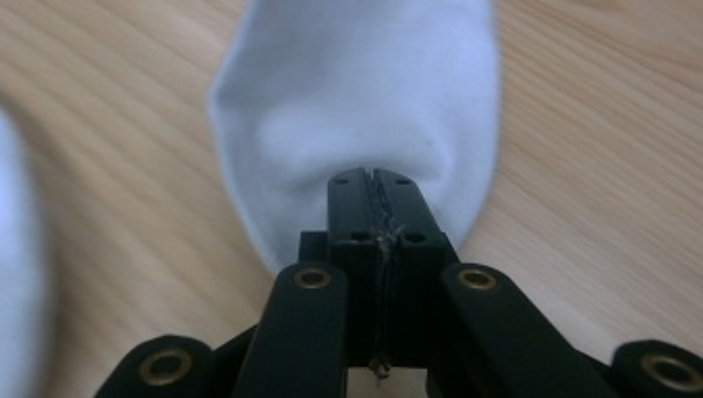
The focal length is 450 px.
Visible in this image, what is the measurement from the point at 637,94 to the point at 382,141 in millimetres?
88

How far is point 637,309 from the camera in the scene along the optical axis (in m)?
0.120

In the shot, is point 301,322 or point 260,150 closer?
point 301,322

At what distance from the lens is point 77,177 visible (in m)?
0.111

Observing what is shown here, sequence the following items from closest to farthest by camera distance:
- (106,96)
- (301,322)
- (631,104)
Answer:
(301,322)
(106,96)
(631,104)

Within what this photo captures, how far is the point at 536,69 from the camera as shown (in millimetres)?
139

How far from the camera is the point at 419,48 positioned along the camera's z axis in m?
0.119

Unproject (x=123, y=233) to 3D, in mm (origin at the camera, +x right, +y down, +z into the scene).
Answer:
(-57, 9, 109)

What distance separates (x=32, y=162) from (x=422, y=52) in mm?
105

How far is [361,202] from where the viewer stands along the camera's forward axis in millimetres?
88

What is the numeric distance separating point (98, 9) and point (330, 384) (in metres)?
0.130

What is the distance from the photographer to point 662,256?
12.6 centimetres

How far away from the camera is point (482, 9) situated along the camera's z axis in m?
0.136

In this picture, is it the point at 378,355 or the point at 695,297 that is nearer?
the point at 378,355

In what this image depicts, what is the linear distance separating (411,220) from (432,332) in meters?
0.019

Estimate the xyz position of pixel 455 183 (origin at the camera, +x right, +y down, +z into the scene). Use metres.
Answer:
(0.023, -0.004, 0.104)

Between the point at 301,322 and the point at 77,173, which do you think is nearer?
the point at 301,322

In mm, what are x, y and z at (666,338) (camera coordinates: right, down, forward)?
(79, 35, 119)

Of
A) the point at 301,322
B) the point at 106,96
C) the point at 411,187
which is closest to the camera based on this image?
the point at 301,322

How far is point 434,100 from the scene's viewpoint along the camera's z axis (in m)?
0.112

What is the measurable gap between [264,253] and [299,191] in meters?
0.018

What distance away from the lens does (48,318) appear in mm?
100

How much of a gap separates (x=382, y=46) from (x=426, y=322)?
0.072 m
